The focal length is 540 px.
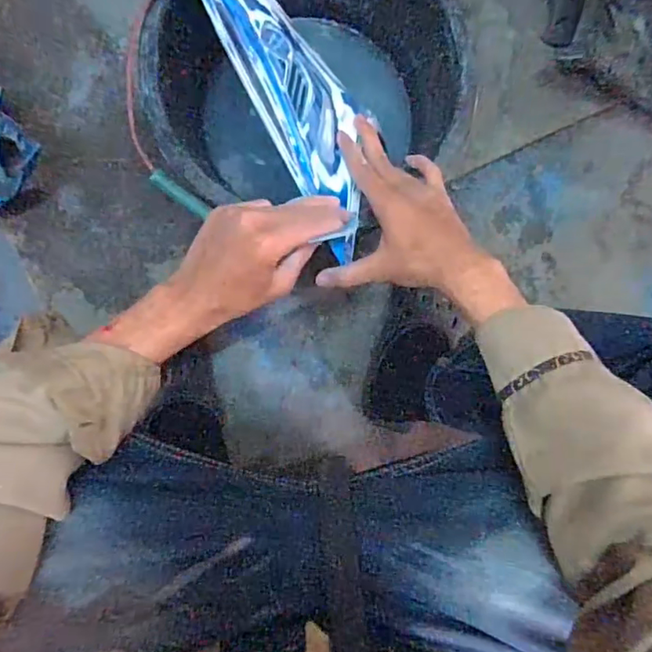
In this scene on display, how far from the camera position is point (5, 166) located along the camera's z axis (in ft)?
2.369

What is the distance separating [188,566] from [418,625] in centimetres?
17.5

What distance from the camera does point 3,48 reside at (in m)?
0.769

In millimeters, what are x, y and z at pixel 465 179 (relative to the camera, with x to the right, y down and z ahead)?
(210, -219, 796)

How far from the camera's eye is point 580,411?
377 mm

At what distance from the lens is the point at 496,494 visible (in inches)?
16.77

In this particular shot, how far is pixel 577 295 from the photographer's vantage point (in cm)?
81.7

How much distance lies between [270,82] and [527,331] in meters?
0.309

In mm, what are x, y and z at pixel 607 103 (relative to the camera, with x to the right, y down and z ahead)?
(428, -339, 803)

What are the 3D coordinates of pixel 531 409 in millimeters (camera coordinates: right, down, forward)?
(152, 61, 394)

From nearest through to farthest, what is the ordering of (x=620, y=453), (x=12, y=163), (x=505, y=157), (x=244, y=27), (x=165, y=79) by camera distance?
(x=620, y=453) < (x=244, y=27) < (x=165, y=79) < (x=12, y=163) < (x=505, y=157)

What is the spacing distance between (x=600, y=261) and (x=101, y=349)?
75.1 cm

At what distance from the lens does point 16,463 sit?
33.5 centimetres

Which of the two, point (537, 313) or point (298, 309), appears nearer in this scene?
point (537, 313)

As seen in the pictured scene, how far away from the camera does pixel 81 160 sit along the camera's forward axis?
75.5cm

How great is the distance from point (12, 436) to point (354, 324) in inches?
20.65

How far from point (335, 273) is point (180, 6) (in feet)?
1.022

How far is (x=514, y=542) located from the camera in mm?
412

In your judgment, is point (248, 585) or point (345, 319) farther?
point (345, 319)

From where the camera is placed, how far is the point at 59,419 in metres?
0.354

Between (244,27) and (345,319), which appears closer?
(244,27)

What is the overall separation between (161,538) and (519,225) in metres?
0.665

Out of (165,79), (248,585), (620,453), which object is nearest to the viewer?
(620,453)
